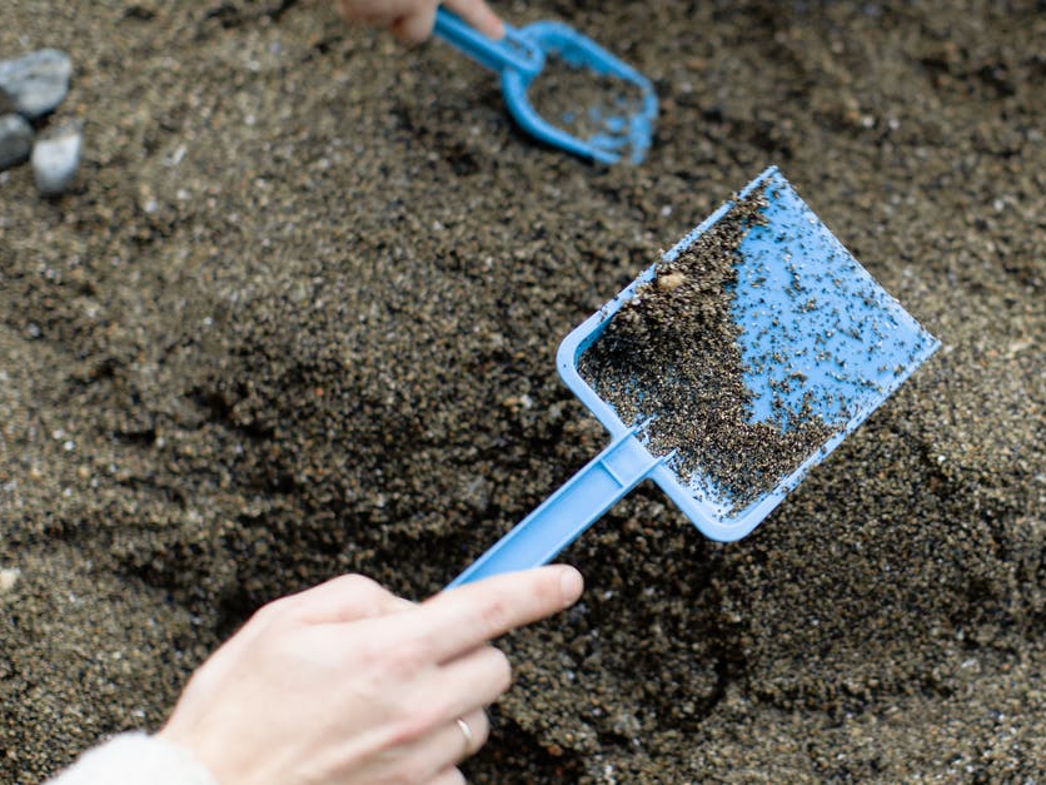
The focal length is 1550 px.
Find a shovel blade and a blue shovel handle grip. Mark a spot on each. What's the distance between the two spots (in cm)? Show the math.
Shovel blade: pixel (777, 357), depth: about 60.1 cm
Blue shovel handle grip: pixel (567, 510), depth: about 57.1 cm
Gap across the image: about 9.9 cm
Depth gap = 60.1 - 57.1 = 3.0 cm
Distance = sqrt(gap across the image^2 + depth gap^2) = sqrt(9.9^2 + 3.0^2) = 10.3 cm
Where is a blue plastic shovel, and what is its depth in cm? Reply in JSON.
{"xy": [782, 371], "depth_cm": 59.9}
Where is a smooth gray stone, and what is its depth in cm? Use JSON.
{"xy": [19, 87], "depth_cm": 73.1}
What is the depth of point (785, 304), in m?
0.605
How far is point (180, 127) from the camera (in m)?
0.729
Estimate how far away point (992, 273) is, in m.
0.693
